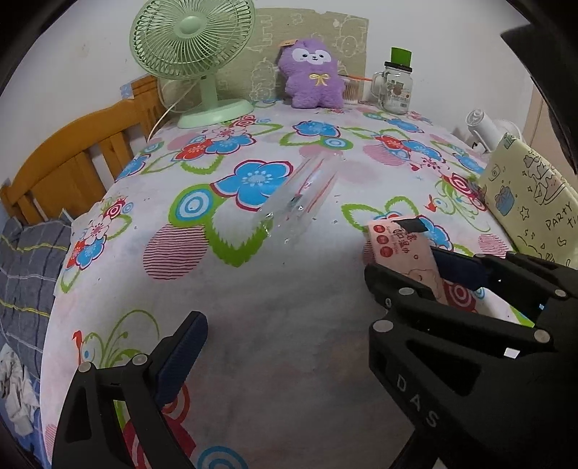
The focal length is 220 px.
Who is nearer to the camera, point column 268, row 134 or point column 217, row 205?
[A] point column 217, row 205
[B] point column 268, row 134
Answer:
[A] point column 217, row 205
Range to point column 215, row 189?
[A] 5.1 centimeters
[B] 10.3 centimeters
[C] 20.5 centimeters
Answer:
[C] 20.5 centimeters
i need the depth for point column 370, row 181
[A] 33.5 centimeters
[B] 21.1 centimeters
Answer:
[B] 21.1 centimeters
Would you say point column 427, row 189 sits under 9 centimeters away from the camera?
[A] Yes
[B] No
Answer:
[B] No
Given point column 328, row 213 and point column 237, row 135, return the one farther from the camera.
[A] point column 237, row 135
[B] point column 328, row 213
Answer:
[A] point column 237, row 135
